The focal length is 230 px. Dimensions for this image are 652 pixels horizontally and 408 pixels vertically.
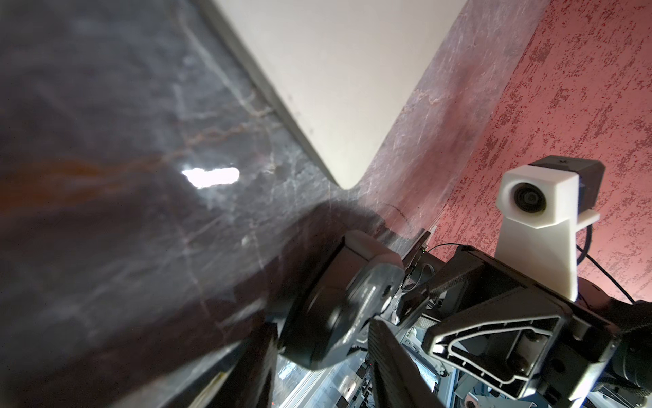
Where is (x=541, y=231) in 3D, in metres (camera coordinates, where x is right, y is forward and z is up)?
(0.147, 0.153, -0.018)

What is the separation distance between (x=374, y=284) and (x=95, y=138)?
94 mm

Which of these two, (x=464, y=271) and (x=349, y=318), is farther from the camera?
(x=464, y=271)

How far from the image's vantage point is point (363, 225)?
14.3 cm

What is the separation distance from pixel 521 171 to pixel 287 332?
170mm

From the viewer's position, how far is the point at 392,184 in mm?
152

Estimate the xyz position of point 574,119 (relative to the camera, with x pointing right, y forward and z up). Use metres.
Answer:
(0.568, 0.516, 0.175)

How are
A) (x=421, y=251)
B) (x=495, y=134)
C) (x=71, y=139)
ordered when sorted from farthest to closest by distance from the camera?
1. (x=495, y=134)
2. (x=421, y=251)
3. (x=71, y=139)

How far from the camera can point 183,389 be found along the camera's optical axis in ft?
0.231

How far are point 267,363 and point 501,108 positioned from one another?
0.750 m

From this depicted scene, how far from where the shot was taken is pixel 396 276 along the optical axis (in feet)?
0.391

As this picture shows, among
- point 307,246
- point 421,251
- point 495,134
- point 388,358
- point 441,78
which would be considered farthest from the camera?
point 495,134

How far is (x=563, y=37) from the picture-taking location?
50.2 cm

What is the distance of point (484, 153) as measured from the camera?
626 millimetres

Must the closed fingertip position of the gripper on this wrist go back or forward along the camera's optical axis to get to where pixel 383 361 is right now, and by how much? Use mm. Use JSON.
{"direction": "back", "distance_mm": 20}

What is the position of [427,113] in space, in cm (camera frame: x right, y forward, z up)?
(6.7, 14.6, 5.3)

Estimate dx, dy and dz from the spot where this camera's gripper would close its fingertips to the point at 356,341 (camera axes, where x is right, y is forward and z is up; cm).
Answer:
(1.5, 1.1, -1.0)

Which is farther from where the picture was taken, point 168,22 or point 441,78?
point 441,78

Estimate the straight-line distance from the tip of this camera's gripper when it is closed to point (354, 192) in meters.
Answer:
0.058

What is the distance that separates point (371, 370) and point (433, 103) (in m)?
0.144

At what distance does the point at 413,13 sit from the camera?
61 millimetres

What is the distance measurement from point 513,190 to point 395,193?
0.253ft

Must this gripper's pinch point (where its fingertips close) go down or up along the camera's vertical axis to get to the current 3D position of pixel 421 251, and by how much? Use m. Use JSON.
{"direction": "down", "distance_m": 0.041}

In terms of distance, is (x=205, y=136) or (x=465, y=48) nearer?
(x=205, y=136)

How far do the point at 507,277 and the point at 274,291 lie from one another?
0.562ft

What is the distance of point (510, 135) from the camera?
0.586m

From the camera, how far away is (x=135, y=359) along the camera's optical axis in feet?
0.169
